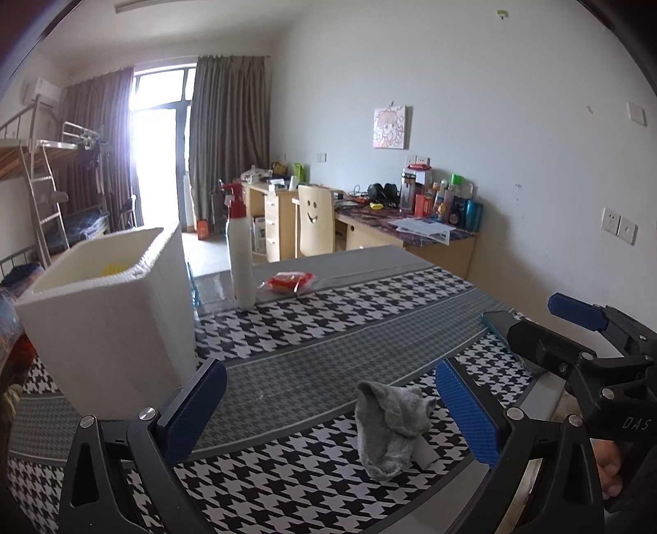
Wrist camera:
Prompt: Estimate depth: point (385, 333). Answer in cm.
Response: Estimated at 36.2cm.

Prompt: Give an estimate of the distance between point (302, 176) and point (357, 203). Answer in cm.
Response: roughly 137.8cm

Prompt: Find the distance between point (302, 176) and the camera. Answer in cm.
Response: Estimated at 247.5cm.

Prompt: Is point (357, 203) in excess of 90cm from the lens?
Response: Yes.

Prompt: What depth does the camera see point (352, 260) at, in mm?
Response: Close to 605mm.

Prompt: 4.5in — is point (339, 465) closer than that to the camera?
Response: No.

